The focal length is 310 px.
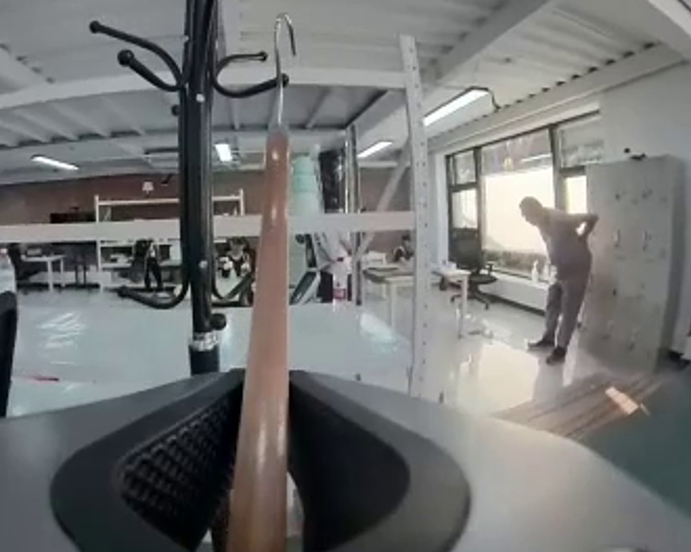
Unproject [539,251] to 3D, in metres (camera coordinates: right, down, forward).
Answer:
(2.643, -0.252, 4.158)

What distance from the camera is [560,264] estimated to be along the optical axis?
282.9 centimetres

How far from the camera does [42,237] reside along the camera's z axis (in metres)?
0.608

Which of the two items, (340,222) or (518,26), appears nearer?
(340,222)

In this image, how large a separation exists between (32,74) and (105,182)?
2073mm

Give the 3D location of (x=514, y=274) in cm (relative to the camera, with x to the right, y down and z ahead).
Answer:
(247.6, 3.9, 459.3)

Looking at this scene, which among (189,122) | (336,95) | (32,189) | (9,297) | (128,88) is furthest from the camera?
(32,189)

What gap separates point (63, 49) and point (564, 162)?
17.882 feet

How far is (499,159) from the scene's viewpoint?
4351 mm

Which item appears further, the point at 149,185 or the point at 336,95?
the point at 149,185

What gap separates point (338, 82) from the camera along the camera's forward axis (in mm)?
804

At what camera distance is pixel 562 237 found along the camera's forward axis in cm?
272.2

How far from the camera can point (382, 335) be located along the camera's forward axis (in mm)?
1137

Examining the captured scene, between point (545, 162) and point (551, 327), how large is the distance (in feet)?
7.050

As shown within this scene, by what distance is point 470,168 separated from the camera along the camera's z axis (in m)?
4.530

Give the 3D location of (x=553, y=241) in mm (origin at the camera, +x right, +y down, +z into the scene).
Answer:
(1937, -257, 2785)

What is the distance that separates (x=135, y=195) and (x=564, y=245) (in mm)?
4988

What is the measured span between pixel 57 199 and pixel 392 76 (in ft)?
16.281

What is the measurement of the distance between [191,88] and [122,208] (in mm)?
4346

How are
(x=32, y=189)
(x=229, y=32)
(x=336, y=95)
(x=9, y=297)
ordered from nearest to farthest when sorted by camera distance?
(x=9, y=297) → (x=336, y=95) → (x=229, y=32) → (x=32, y=189)

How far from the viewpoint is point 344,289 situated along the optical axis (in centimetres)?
146.9

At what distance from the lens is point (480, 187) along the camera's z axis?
14.743ft

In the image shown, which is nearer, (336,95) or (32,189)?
(336,95)
